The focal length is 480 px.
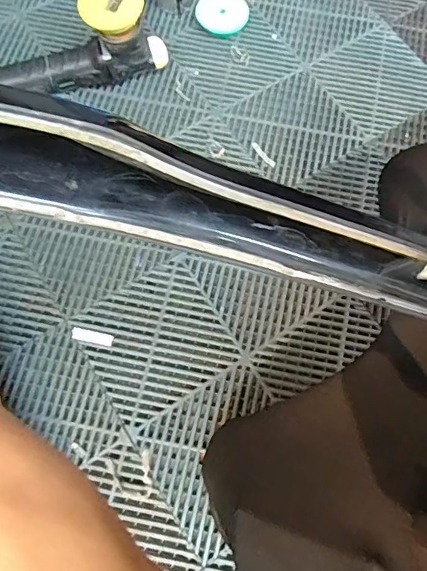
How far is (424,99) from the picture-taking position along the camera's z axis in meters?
0.851

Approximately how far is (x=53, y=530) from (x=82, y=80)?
0.798 m

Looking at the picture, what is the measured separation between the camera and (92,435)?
0.701 meters

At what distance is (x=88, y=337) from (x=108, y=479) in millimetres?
202

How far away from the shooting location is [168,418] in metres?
0.707

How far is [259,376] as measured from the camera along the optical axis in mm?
716

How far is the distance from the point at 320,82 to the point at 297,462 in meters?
0.683

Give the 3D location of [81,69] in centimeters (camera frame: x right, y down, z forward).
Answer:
(-22.1, -36.6, 83.2)

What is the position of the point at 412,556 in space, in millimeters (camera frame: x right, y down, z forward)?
(164, 222, 387)

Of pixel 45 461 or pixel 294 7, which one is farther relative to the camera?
pixel 294 7

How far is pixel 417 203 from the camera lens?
45.1 centimetres

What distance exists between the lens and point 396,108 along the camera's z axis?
84.6 cm

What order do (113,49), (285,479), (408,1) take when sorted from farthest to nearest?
(408,1)
(113,49)
(285,479)

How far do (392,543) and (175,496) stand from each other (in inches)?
13.79

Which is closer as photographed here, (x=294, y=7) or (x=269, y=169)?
(x=269, y=169)

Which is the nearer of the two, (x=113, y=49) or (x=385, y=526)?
(x=385, y=526)

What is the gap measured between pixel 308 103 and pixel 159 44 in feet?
0.951

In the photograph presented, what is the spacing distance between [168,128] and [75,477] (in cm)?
71.4

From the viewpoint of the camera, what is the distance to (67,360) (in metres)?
0.744

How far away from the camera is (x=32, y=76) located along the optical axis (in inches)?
32.69

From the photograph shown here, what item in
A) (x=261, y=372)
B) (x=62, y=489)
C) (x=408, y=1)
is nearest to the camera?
(x=62, y=489)

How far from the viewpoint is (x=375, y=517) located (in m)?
0.417

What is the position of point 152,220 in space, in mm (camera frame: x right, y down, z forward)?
(-32, -35, 260)
